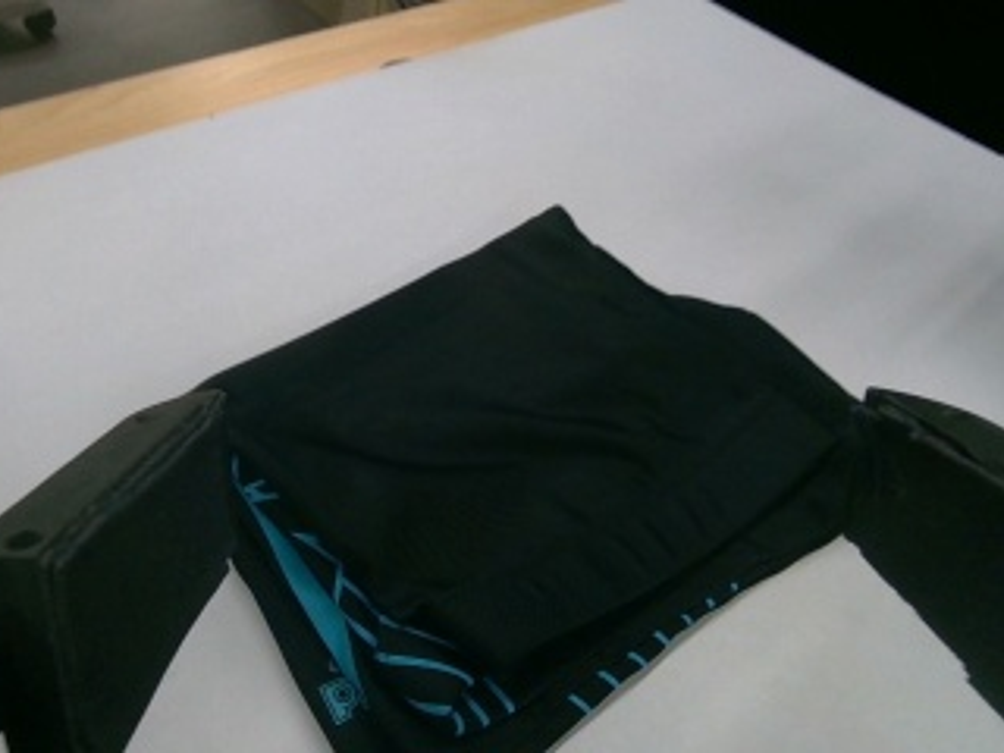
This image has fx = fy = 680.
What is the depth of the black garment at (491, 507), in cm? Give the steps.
Real span ≈ 21.0 cm
Edges: (270, 617), (799, 355)
Apparent span = √((799 − 270)² + (617 − 355)²) = 590 px
Distance = focal length × real span ÷ apparent span = 680 × 21.0 ÷ 590 = 24.2 cm
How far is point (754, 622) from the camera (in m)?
0.22
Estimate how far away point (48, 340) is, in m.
0.26
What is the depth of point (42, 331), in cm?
26.6
